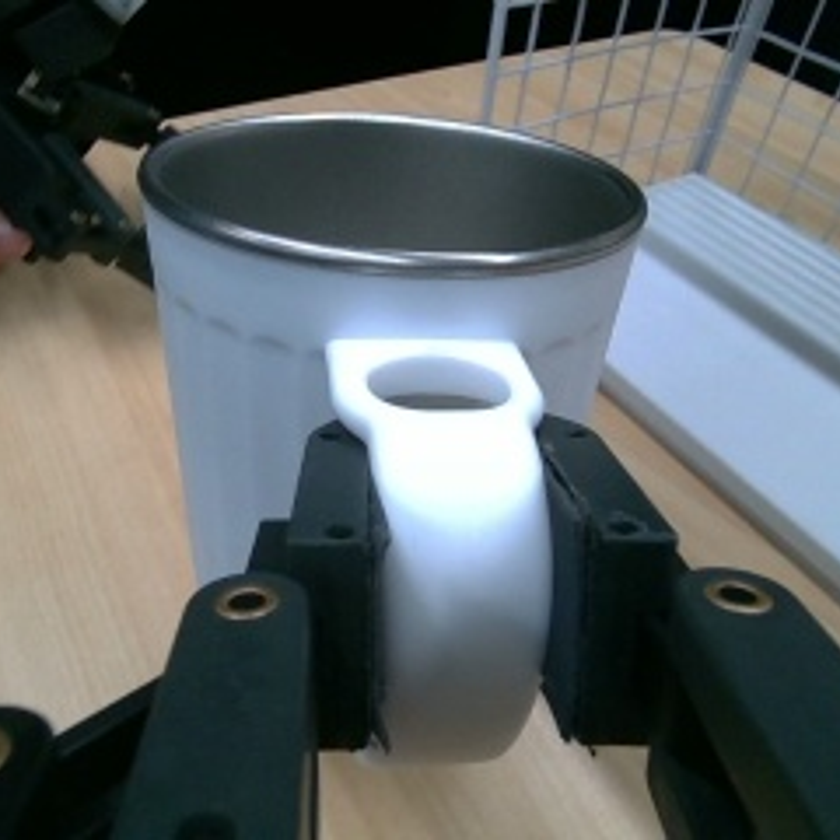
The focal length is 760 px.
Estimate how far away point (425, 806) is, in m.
0.189
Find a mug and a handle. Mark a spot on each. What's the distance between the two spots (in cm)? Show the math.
Mug: pixel (425, 288), depth ~ 9.2 cm
Handle: pixel (460, 393), depth ~ 9.7 cm
Difference in the image plane ~ 1.3 cm
Depth difference = 9.7 - 9.2 = 0.5 cm
Total distance = sqrt(difference in the image plane**2 + depth difference**2) = sqrt(1.3**2 + 0.5**2) = 1.4 cm
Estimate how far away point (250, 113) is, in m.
0.471
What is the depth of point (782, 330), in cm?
30.7
